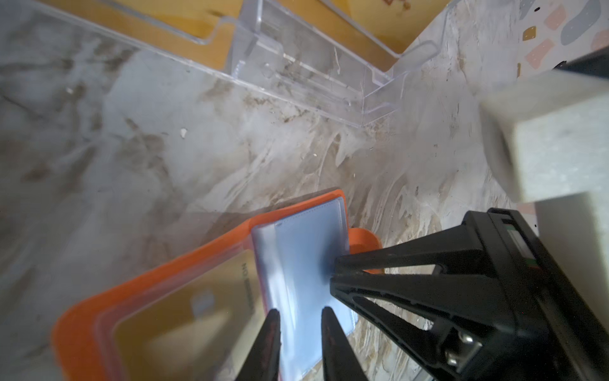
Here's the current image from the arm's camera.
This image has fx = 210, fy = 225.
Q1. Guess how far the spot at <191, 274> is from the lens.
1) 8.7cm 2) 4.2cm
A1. 1

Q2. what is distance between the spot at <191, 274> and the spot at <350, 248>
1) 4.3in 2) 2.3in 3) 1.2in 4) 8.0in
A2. 1

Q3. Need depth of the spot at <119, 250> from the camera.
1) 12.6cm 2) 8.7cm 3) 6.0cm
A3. 2

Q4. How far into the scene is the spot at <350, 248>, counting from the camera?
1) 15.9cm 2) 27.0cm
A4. 1

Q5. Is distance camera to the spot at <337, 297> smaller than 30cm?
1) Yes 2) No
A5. 1

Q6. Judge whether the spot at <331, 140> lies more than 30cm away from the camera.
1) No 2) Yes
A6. 1

